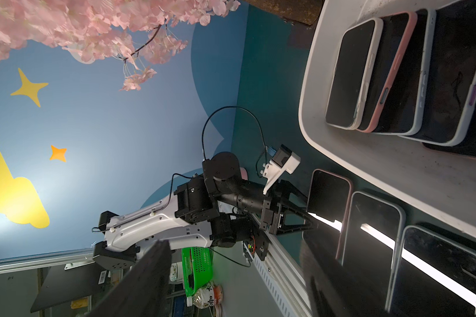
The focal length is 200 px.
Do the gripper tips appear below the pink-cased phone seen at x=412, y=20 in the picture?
Yes.
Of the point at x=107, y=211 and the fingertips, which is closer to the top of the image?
The point at x=107, y=211 is nearer the top of the image than the fingertips.
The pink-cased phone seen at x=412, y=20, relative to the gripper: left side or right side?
Going by the photo, right.
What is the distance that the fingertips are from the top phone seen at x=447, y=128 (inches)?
Around 10.3 in to the top phone seen at x=447, y=128.
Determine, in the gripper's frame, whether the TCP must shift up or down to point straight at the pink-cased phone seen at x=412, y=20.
For pointing at the pink-cased phone seen at x=412, y=20, the required vertical shift in gripper coordinates is up.
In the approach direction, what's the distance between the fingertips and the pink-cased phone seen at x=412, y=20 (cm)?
About 20.7 cm along the axis.
